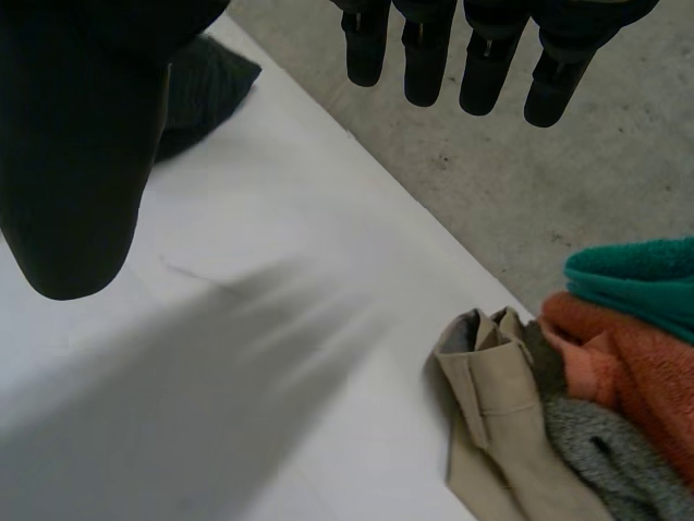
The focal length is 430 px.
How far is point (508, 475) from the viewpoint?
0.253m

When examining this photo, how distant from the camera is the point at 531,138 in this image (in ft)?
2.022

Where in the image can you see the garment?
(207, 87)

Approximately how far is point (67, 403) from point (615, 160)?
0.660 metres

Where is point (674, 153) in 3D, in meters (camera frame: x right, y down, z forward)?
(0.425, -0.139, 0.553)

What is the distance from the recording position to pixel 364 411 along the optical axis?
0.826ft

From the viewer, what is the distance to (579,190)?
606mm

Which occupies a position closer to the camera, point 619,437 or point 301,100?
point 619,437

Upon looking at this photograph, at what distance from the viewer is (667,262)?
9.69 inches

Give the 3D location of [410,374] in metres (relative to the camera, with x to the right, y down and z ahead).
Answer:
(0.046, 0.082, 0.310)

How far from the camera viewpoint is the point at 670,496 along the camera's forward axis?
220mm

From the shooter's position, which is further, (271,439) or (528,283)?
(528,283)

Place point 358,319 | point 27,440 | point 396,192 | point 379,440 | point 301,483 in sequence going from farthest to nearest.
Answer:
point 396,192 > point 358,319 > point 379,440 > point 301,483 > point 27,440

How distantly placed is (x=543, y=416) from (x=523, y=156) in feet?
1.532

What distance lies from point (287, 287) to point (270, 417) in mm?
100

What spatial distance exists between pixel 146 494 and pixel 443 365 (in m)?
0.199

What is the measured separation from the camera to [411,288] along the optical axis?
421 millimetres

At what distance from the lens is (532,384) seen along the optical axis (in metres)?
0.257
